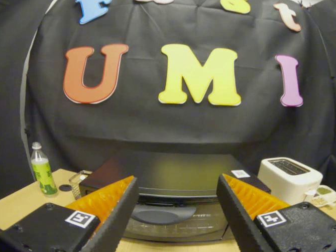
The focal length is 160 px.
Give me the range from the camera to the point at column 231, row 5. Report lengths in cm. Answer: 64.5
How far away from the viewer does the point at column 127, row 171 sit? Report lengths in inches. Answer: 12.1
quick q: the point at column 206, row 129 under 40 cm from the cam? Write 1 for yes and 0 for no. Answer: 0
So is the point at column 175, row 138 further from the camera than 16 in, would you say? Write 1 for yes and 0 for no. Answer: 1
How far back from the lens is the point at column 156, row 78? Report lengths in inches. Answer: 25.1
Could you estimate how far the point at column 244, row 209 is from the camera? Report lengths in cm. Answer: 8.3
